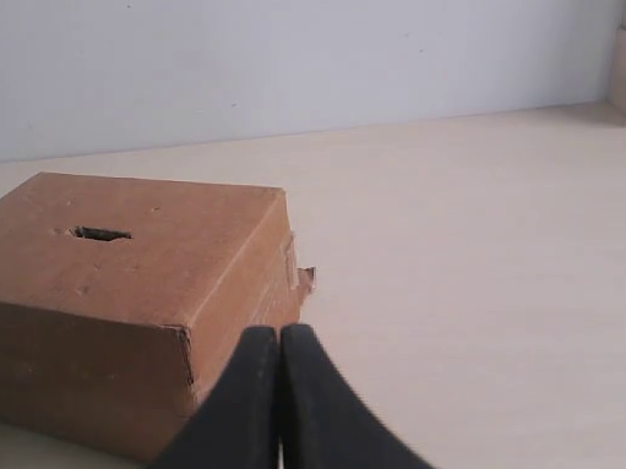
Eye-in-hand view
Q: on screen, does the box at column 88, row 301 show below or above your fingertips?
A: Above
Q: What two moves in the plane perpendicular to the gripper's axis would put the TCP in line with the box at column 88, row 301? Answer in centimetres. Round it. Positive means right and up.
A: [-9, -8]
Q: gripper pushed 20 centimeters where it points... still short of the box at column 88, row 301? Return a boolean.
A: False
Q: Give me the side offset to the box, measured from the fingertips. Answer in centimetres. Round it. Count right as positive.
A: -9
